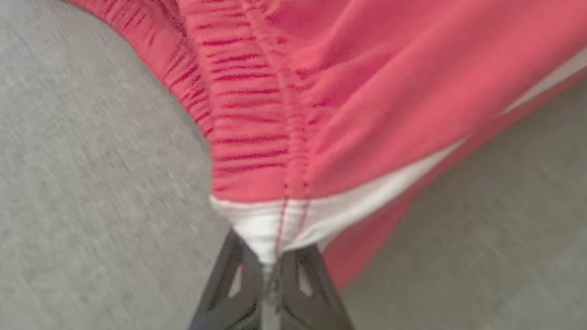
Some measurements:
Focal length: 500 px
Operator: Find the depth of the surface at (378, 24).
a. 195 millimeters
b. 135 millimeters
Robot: b
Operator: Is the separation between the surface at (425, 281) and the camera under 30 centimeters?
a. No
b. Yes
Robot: b
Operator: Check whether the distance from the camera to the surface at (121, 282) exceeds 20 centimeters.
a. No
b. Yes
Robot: a
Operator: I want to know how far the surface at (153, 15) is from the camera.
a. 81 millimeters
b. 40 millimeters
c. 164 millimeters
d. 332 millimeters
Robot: c
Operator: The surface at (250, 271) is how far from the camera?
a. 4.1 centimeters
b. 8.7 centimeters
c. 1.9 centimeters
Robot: b
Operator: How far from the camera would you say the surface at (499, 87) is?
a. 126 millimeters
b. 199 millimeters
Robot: a
